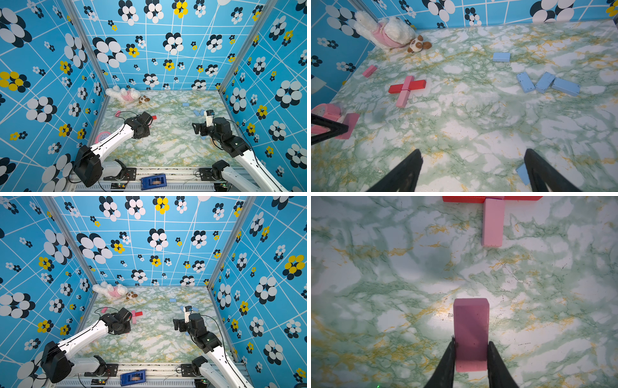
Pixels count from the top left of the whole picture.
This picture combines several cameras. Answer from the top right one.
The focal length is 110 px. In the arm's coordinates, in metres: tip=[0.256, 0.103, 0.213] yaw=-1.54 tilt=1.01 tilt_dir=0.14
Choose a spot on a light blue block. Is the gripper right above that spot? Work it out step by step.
Light blue block: at (522, 173)
Where the gripper would land: (484, 159)
Gap right in the image: about 0.082 m
Gap up in the image: about -0.025 m
Image right, in the arm's axes = (cos(yaw), sin(yaw)) = (cos(-1.54), sin(-1.54)) = (0.031, -1.000)
Image up, in the arm's axes = (-sin(yaw), cos(yaw)) = (1.000, 0.031)
Move = gap right * image right + gap up * image up = 0.082 * (0.031, -1.000) + (-0.025) * (1.000, 0.031) = (-0.022, -0.083) m
New position = tip + move = (0.256, 0.103) + (-0.022, -0.083) = (0.234, 0.020) m
Distance to move = sqrt((-0.022)^2 + (-0.083)^2) = 0.086 m
Lined up (within 0.02 m)? 0.086 >= 0.02, so no
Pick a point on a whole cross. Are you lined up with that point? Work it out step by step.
Whole cross: at (406, 88)
Where the gripper would land: (484, 159)
Gap right in the image: about -0.283 m
Gap up in the image: about 0.219 m
Image right, in the arm's axes = (cos(yaw), sin(yaw)) = (cos(-1.54), sin(-1.54)) = (0.031, -1.000)
Image up, in the arm's axes = (-sin(yaw), cos(yaw)) = (1.000, 0.031)
Move = gap right * image right + gap up * image up = -0.283 * (0.031, -1.000) + 0.219 * (1.000, 0.031) = (0.210, 0.290) m
New position = tip + move = (0.256, 0.103) + (0.210, 0.290) = (0.466, 0.393) m
Distance to move = sqrt(0.210^2 + 0.290^2) = 0.358 m
Lined up (within 0.02 m)? 0.358 >= 0.02, so no
